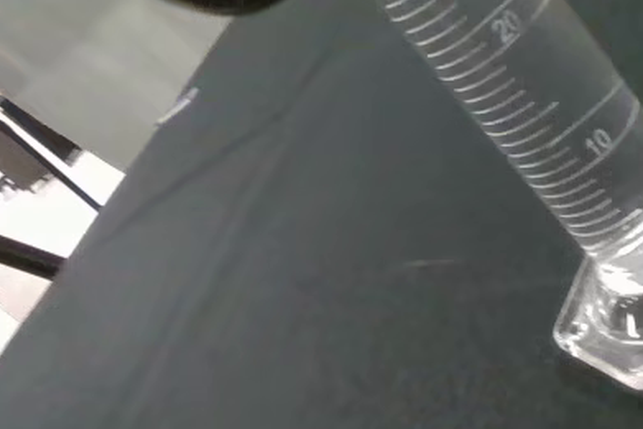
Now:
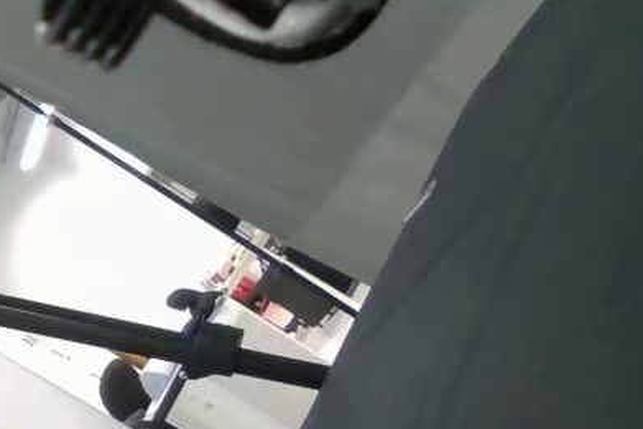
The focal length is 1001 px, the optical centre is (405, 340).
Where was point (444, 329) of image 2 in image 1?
[196, 252]
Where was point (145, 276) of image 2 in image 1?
out of view
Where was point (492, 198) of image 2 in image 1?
[255, 131]
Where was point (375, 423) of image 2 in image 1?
[116, 329]
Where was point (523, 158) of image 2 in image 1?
[289, 101]
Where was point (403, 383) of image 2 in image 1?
[149, 296]
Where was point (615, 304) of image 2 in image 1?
[361, 274]
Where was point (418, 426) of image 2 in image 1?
[163, 342]
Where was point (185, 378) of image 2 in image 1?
out of view
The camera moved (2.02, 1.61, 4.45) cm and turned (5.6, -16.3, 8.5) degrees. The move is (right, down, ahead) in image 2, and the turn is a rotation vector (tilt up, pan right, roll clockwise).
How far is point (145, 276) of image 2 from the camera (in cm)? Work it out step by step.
Match in image 1: out of view, so can't triangulate
Depth by eye ≈ 582.8 cm
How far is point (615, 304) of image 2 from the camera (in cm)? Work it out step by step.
Match in image 1: (361, 274)
Lens distortion: small
With the camera's turn undone = (361, 274) rotated by (-5.6, 16.3, -8.5) degrees = (647, 358)
Parallax in y = 358 - 304 = 54 px
Pixels from centre = 358 - 340 = 18 px
Depth = (focal length × move down - pixels from centre × move ahead) / parallax = (1001 × 1.61 - 18 × 4.45) / 54 = (1611.61 - 80.1) / 54 = 1531.51 / 54 = 28.4 cm
